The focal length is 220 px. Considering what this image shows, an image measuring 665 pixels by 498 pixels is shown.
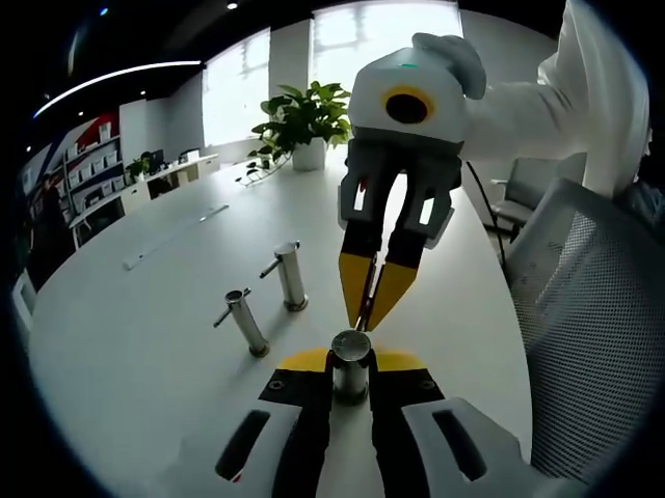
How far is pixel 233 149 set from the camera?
2952 millimetres

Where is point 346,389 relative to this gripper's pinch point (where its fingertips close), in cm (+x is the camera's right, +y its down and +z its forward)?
(-0.4, 2.7, 0.4)

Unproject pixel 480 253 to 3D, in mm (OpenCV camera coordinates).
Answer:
(203, 0, 291)

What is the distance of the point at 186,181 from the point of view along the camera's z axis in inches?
100.73

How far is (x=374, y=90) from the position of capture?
9.1 cm

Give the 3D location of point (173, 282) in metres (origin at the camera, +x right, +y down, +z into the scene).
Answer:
(-0.238, 0.040, 0.232)

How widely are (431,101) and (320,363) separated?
14.2 centimetres

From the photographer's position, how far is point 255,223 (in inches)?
15.03

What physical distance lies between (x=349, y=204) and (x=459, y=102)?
0.095 meters

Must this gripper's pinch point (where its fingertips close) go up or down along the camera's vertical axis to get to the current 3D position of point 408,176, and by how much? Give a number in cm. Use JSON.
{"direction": "up", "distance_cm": 11.2}

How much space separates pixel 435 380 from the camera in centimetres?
14.0

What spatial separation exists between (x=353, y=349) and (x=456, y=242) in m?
0.284

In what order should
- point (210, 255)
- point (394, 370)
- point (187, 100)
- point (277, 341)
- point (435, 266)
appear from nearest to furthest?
point (394, 370) < point (277, 341) < point (435, 266) < point (210, 255) < point (187, 100)

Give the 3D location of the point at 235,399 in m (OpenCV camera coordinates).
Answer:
(-0.083, 0.110, 0.122)

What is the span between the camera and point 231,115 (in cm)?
269.0

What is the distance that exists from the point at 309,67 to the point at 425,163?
9.297 ft

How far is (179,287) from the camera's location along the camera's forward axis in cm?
22.3

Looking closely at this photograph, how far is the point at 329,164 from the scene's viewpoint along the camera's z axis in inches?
34.95

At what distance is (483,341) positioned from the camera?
6.46 inches

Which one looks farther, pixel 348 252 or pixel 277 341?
pixel 277 341

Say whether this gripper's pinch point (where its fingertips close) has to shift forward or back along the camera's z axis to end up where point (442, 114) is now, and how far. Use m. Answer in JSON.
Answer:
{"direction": "back", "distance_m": 0.023}

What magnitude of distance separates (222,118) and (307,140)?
3421 millimetres

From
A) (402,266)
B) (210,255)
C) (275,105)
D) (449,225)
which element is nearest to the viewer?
(402,266)

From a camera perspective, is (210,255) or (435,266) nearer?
(435,266)

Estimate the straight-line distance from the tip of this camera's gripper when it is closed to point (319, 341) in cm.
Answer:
6.7

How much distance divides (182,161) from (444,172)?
4004 mm

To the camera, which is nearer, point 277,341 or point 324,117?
point 277,341
